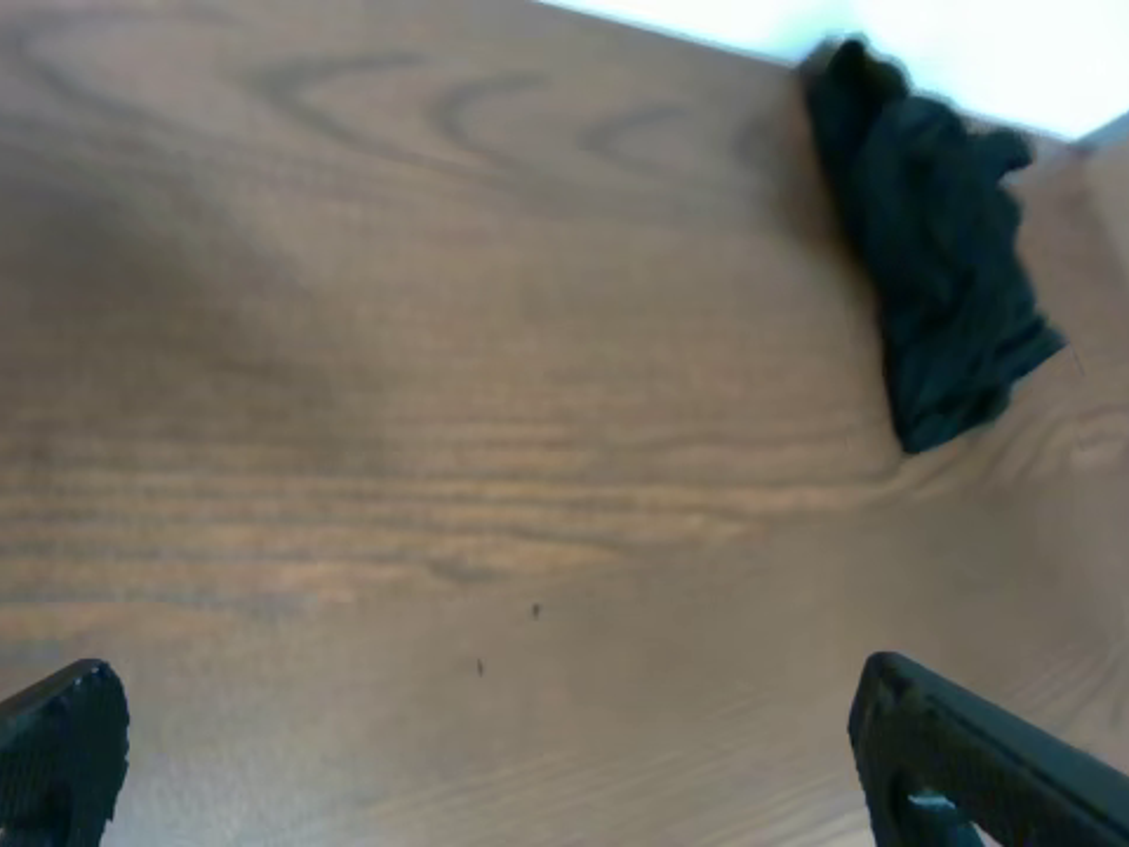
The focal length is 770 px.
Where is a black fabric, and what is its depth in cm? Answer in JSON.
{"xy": [930, 215], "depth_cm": 55.7}
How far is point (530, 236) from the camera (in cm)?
41.9
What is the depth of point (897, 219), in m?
0.55
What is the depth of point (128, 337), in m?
0.30
